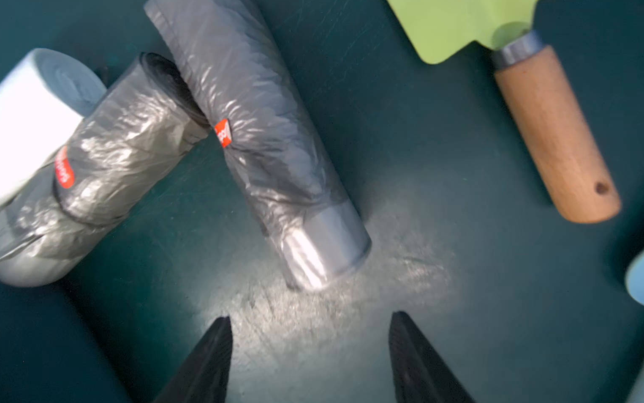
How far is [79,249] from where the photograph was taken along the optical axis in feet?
0.515

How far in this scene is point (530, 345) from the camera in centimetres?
19.0

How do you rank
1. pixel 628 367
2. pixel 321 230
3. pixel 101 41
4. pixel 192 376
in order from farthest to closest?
pixel 628 367, pixel 101 41, pixel 321 230, pixel 192 376

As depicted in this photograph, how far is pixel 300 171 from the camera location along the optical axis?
12.8cm

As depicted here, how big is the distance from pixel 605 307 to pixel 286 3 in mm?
240

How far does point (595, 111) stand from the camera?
0.508 ft

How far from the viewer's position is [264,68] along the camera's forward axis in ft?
0.397

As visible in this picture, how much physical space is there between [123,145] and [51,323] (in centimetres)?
12.2

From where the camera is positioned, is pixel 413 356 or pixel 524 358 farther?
pixel 524 358

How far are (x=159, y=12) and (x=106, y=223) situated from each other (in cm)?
11.0

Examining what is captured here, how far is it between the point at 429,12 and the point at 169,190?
0.582 feet

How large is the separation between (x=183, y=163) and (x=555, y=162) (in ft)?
0.653

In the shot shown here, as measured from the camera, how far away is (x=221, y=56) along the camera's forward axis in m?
0.118

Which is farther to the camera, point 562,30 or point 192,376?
point 562,30

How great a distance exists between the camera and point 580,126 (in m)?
0.136

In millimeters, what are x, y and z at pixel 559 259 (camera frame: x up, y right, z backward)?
(-30, 133, -176)

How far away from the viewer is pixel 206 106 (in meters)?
0.125

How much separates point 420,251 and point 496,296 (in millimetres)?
51

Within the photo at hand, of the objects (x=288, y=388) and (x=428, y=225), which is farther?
(x=288, y=388)

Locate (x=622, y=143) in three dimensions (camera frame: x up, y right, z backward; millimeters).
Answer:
(28, 153, -158)

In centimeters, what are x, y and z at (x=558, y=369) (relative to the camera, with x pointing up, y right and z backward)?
(-9.3, 14.0, -19.2)

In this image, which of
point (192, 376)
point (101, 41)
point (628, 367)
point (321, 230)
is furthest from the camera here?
point (628, 367)

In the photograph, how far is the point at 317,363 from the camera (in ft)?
0.654
